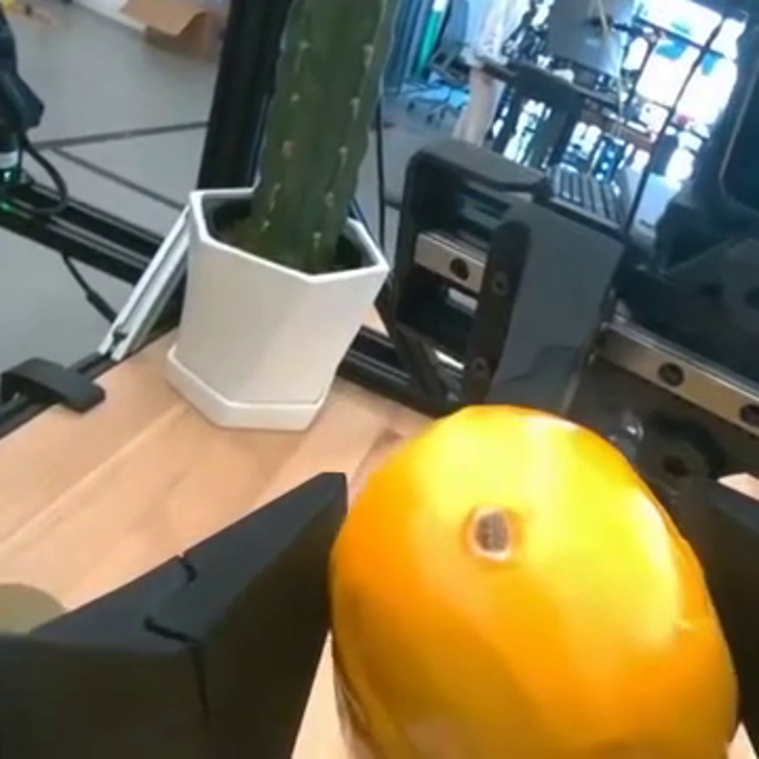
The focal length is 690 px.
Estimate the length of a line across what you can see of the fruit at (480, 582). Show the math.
Physical size ≈ 4.2 cm
Edge pixels: (332, 582), (703, 582)
Apparent size = 703 - 332 = 371 px
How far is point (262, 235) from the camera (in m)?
0.463
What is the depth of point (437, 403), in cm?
60.8
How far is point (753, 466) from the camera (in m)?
0.163
